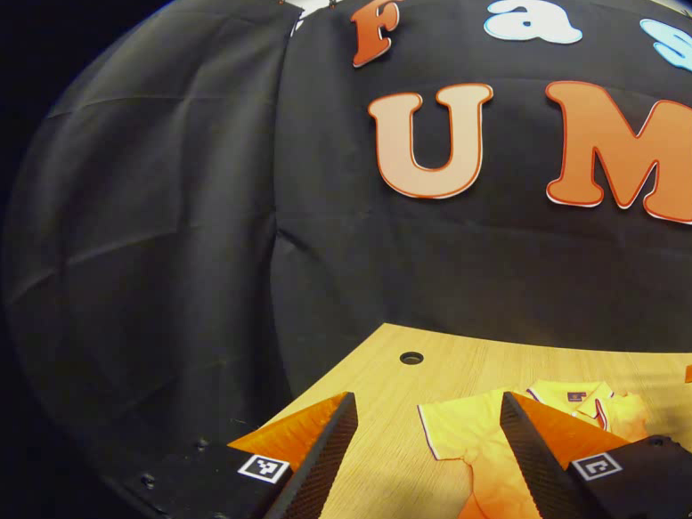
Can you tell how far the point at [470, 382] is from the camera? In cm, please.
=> Approx. 46.9 cm
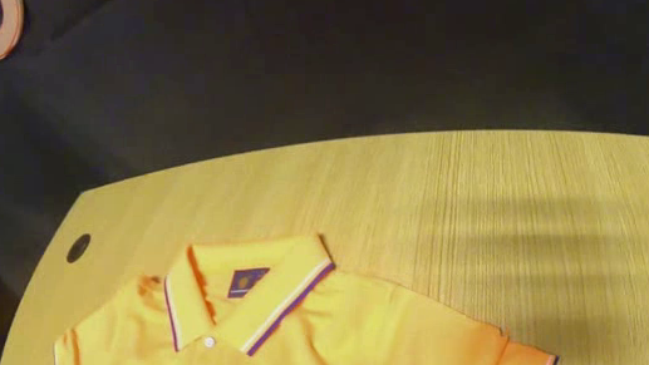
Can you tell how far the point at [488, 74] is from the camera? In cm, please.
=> Approx. 33.9 cm
